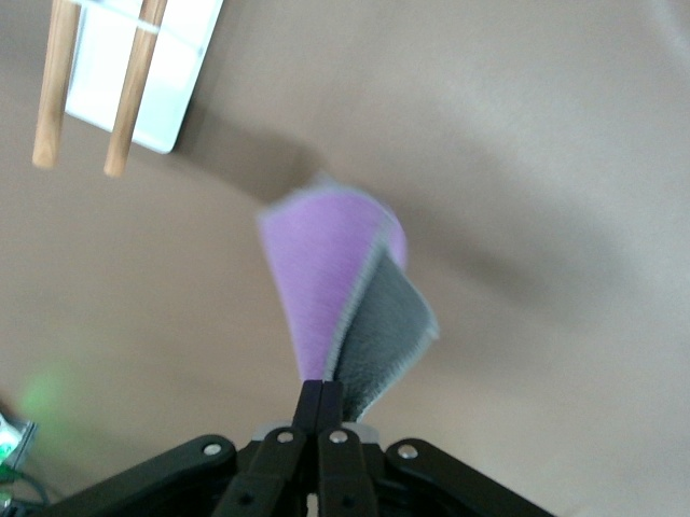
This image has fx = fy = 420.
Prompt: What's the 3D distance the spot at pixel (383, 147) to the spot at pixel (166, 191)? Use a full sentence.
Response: From the spot at pixel (383, 147) to the spot at pixel (166, 191) it is 24.3 cm.

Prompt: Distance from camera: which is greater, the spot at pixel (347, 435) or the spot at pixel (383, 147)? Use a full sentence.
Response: Out of the spot at pixel (347, 435) and the spot at pixel (383, 147), the one further from the camera is the spot at pixel (383, 147).

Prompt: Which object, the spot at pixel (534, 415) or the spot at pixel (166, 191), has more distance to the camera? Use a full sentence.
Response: Depth comparison of the spot at pixel (534, 415) and the spot at pixel (166, 191): the farther is the spot at pixel (534, 415).

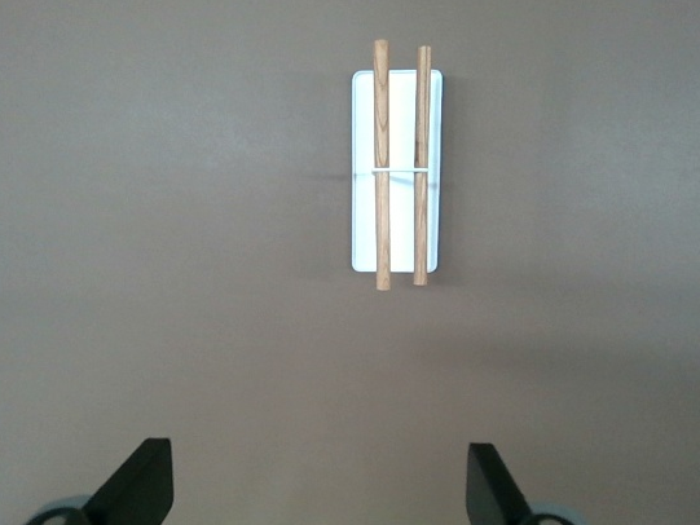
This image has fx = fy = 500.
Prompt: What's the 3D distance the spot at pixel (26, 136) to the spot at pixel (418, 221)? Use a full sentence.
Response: From the spot at pixel (26, 136) to the spot at pixel (418, 221) it is 51.7 cm.

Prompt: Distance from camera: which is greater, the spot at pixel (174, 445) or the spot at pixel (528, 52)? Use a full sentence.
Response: Out of the spot at pixel (174, 445) and the spot at pixel (528, 52), the one further from the camera is the spot at pixel (174, 445).

